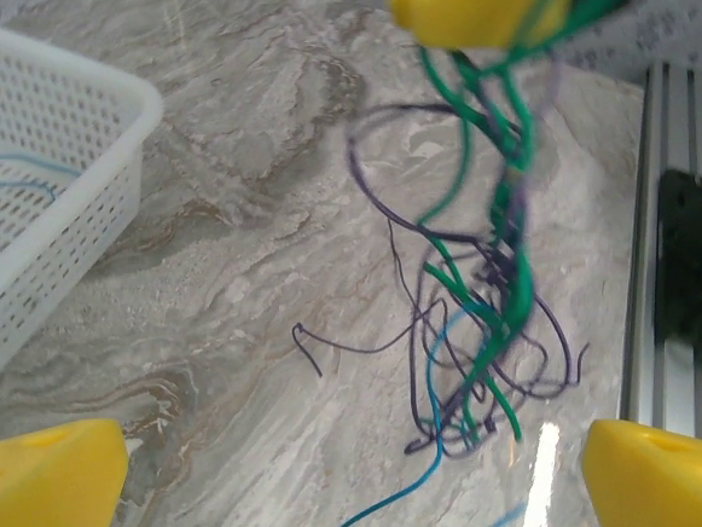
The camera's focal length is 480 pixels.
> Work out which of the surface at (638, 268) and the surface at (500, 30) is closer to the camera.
That would be the surface at (500, 30).
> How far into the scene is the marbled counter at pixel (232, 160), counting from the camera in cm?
The marbled counter at pixel (232, 160) sits about 43.6 cm away.
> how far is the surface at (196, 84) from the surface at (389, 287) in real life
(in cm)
Around 30.8 cm.
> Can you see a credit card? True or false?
false
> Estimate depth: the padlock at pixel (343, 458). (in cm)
I can't spot any padlock.
